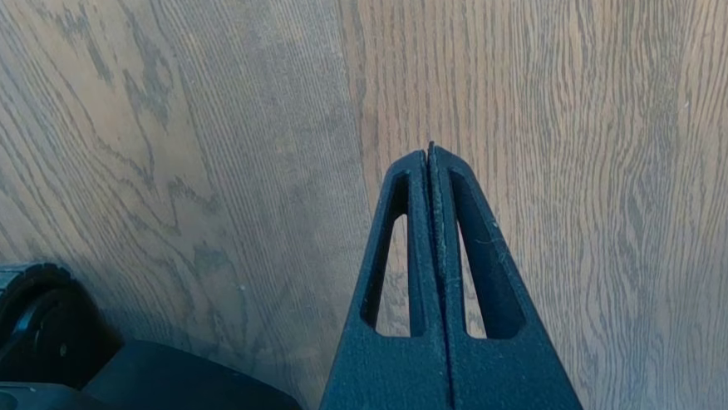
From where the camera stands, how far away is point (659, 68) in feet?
1.287

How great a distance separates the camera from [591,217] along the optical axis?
0.456m

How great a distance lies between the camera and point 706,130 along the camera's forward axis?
415 millimetres

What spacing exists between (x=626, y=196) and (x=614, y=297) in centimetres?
10.9

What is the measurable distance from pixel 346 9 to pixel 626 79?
8.60 inches

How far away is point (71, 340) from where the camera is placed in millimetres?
487

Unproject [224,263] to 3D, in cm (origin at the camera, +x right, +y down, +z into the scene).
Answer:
(-12.8, 5.2, 49.4)

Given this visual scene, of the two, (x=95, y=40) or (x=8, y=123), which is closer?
(x=95, y=40)

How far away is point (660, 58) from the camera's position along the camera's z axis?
38.9 cm

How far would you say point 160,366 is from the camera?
0.456 meters

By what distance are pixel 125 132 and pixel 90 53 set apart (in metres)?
0.065

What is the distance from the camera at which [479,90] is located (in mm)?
406

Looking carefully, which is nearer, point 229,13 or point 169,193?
point 229,13

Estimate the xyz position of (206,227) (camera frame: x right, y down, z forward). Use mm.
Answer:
(-140, 19, 477)

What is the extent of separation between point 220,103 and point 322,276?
179 millimetres

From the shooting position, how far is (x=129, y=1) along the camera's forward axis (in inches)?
15.27

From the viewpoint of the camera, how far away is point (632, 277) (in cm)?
48.6

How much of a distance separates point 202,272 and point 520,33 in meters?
0.345

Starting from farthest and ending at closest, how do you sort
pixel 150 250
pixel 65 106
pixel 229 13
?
pixel 150 250 → pixel 65 106 → pixel 229 13

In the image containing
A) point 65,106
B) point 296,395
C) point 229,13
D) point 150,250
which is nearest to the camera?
point 229,13

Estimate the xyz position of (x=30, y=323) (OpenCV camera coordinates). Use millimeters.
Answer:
(-269, 95, 439)

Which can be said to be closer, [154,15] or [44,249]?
[154,15]

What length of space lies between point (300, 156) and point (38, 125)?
214 millimetres
